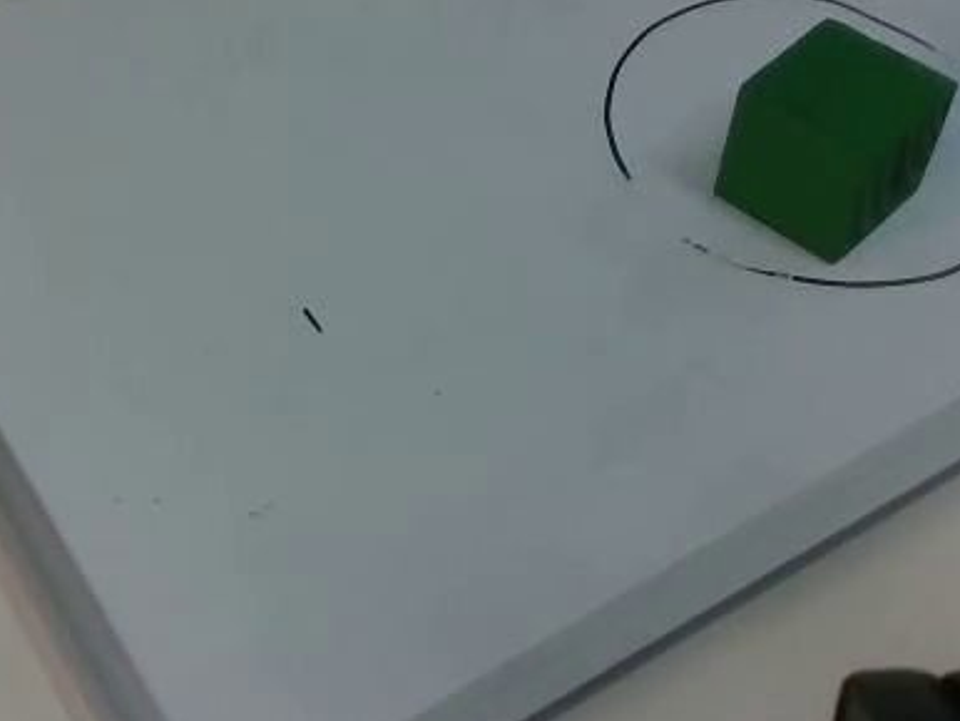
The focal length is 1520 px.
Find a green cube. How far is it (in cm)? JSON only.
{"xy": [839, 123], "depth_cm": 48.5}
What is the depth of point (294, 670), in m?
0.42
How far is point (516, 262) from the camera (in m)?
0.52
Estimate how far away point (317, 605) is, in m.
0.44
